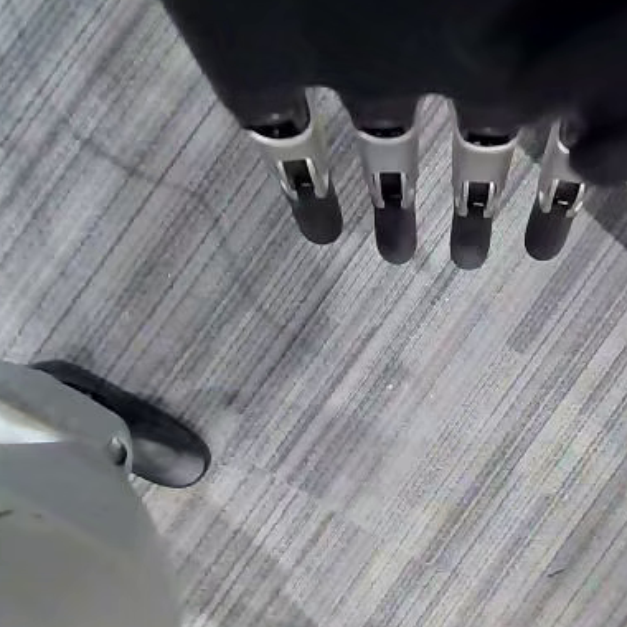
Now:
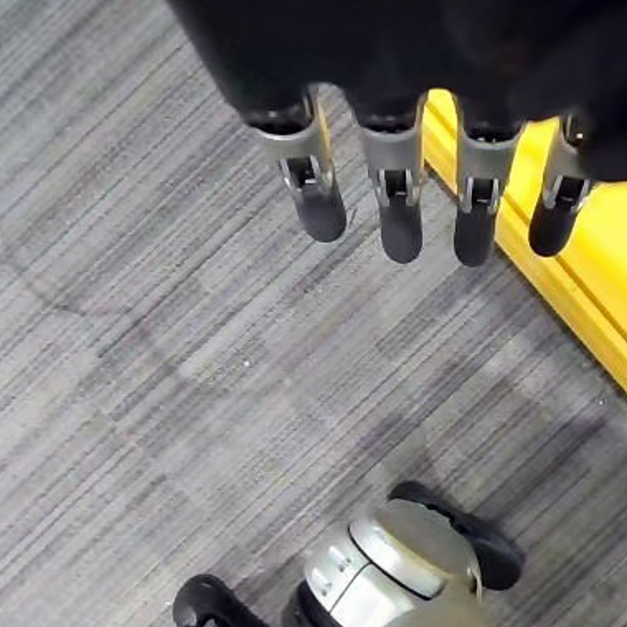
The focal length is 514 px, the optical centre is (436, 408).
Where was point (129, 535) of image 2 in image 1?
[304, 579]
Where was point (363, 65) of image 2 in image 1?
on the gripper
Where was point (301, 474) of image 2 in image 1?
[458, 479]
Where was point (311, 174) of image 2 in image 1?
on the gripper
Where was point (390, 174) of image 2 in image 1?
on the gripper
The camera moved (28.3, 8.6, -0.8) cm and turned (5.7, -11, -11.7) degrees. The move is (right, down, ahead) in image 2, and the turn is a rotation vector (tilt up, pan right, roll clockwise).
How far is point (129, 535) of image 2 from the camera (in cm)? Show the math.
Same point in image 1: (304, 579)
Lens distortion: small
Without the rotation = (304, 579) rotated by (-5.7, 11, 11.7) degrees = (365, 609)
Shift in x = 365 - 129 = 236 px
Pixels from centre = 365 - 436 = -71 px
Depth = (focal length × move right - pixels from centre × move ahead) / shift = (514 × 28.3 - (-71) × (-0.8)) / 236 = (14546.2 - 56.8) / 236 = 14489.4 / 236 = 61.4 cm
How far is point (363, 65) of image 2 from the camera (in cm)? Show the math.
Same point in image 1: it moves with the camera, so can't triangulate
Depth by eye ≈ 7.3 cm
